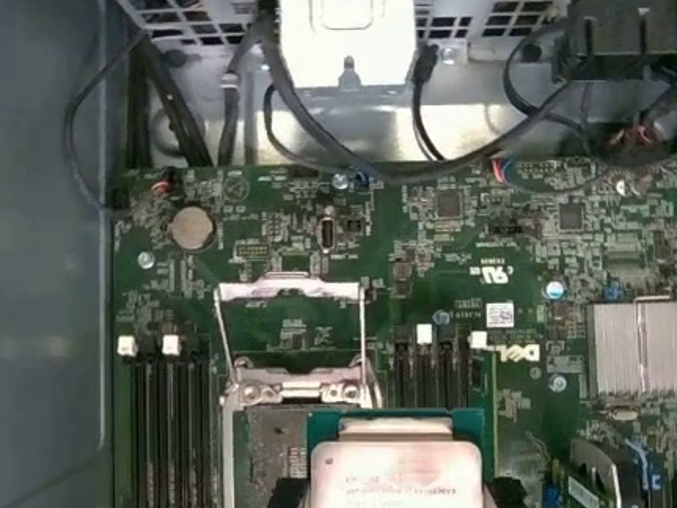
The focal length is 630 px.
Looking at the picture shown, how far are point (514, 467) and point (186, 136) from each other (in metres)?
0.226

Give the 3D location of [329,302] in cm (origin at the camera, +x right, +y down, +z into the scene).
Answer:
(-0.4, 2.3, 29.7)

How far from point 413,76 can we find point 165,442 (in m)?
0.214

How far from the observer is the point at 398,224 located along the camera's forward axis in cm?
29.8

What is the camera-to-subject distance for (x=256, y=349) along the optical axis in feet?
0.975

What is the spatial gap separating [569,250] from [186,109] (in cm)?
20.0

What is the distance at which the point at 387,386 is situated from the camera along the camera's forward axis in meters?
0.292

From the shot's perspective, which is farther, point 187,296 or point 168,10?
point 187,296

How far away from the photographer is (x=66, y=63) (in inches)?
10.62

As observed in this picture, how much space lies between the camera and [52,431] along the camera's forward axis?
0.816 feet

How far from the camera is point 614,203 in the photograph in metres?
0.293

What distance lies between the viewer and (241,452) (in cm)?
29.2

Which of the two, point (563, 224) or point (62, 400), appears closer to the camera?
point (62, 400)

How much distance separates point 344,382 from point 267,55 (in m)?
0.148

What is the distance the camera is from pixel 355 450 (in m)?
0.153

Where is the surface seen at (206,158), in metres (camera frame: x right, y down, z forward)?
(-0.066, -0.048, 0.317)

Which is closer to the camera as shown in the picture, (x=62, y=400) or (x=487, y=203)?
(x=62, y=400)

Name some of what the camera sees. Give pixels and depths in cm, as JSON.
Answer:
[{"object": "cpu cover", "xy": [291, 335], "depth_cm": 29.7}, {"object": "silver heatsink", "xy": [643, 348], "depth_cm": 27.9}]
